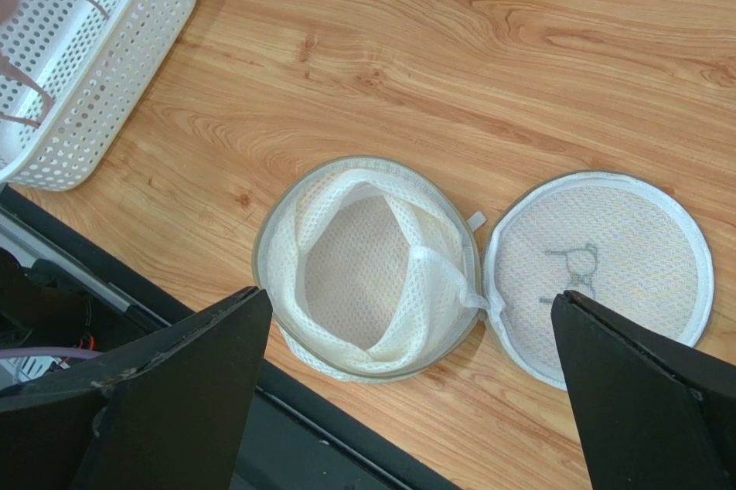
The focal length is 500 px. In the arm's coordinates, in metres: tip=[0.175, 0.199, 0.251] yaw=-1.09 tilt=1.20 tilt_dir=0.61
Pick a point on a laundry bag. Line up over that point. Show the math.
Laundry bag: pixel (368, 268)
Where the gripper would land: (510, 353)
Error right in the picture ≈ -0.116 m
Error up in the picture ≈ 0.074 m
Picture right, in the arm's axes = (cos(yaw), sin(yaw)) = (cos(-1.09), sin(-1.09)) = (0.462, -0.887)
Picture up, in the arm's axes = (-sin(yaw), cos(yaw)) = (0.887, 0.462)
Move = error right * picture right + error up * picture up = -0.116 * (0.462, -0.887) + 0.074 * (0.887, 0.462) = (0.012, 0.137) m
New position = tip + move = (0.175, 0.199) + (0.012, 0.137) = (0.187, 0.336) m
Length of the move = sqrt(0.012^2 + 0.137^2) = 0.138 m
Lined up before the move (within 0.02 m)? 0.138 >= 0.02, so no
